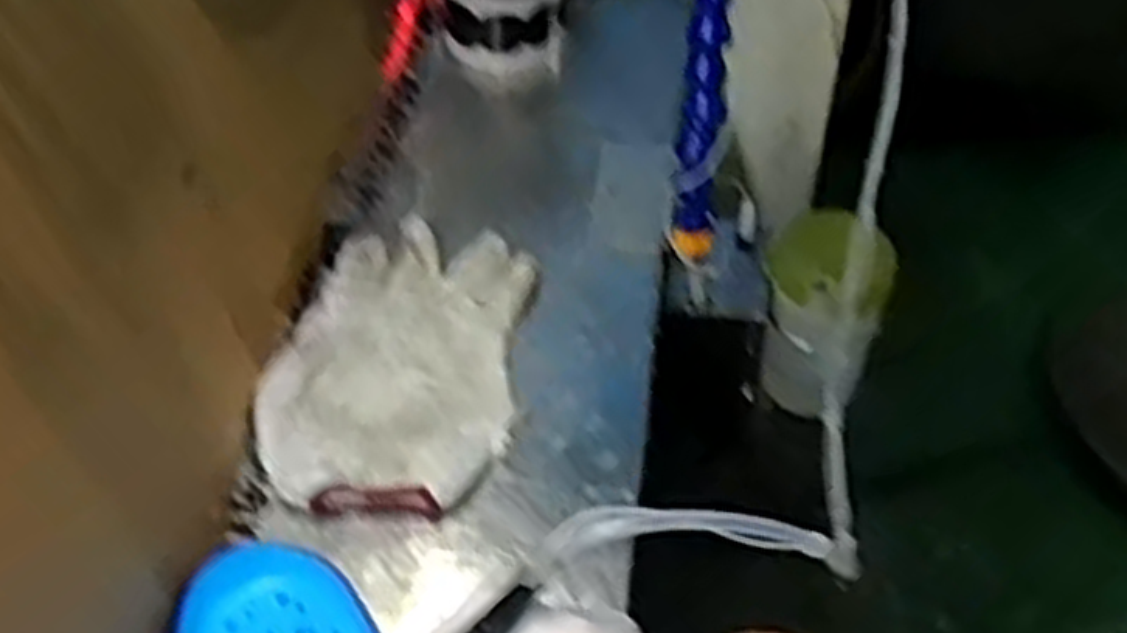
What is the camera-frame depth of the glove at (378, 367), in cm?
70.0
